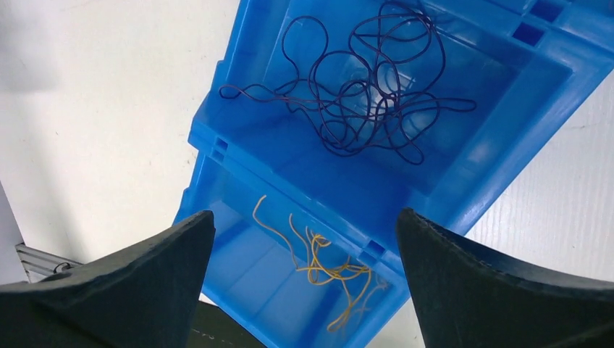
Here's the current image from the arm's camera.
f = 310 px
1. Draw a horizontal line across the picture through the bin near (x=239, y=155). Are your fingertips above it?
no
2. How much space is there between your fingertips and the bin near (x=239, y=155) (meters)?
0.107 m
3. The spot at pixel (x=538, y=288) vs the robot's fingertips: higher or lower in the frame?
lower
